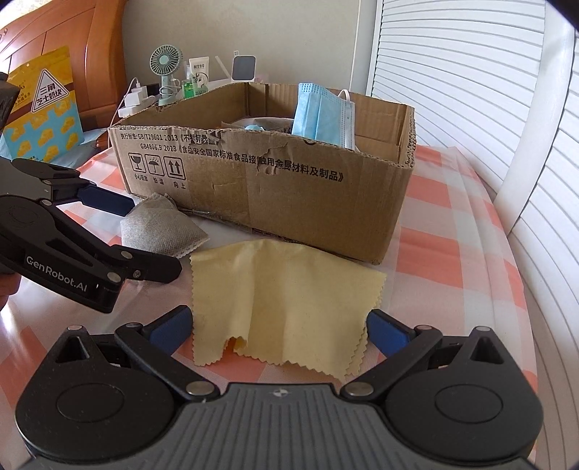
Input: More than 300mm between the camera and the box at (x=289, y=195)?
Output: nope
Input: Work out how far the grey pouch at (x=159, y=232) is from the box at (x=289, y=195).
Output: 91mm
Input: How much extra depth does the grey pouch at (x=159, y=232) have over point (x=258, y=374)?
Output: 47mm
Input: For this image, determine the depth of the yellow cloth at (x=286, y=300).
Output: 138mm
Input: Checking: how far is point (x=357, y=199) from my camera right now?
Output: 146mm
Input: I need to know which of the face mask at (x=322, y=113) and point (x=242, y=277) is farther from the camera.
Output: the face mask at (x=322, y=113)
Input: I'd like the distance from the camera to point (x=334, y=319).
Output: 132mm
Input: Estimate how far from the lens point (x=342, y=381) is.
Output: 111mm
